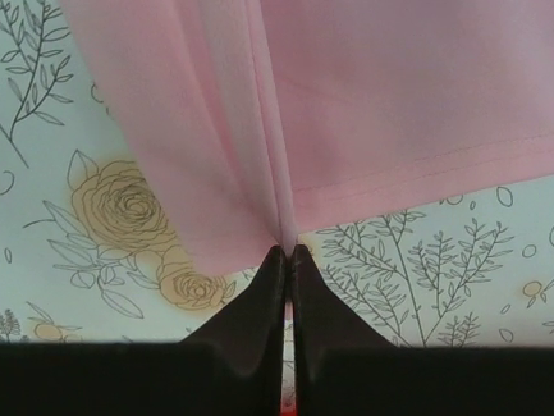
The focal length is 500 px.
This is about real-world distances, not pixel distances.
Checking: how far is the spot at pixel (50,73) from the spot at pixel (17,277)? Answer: ~0.087 meters
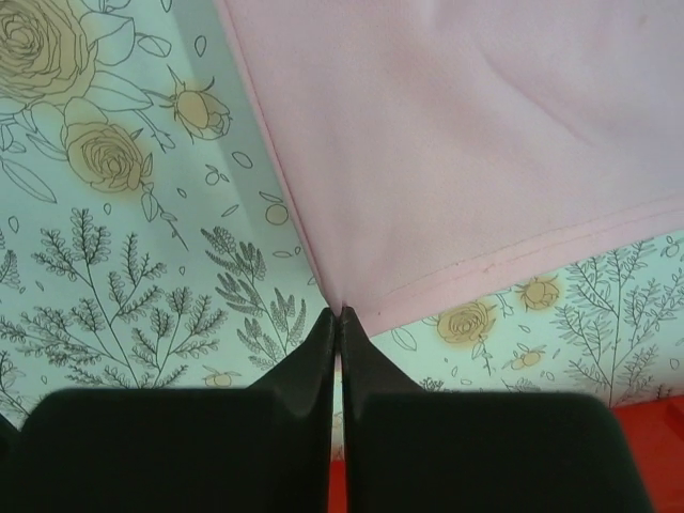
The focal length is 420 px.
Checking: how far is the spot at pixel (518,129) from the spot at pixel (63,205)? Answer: ~0.175 meters
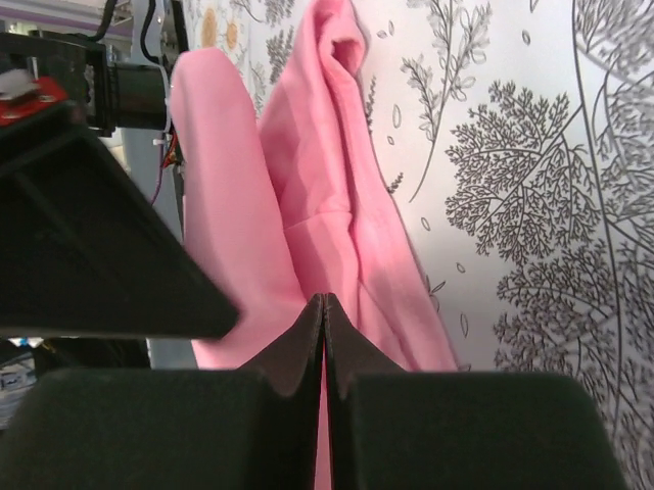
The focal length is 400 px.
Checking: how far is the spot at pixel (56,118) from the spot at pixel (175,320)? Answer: ~0.069 meters
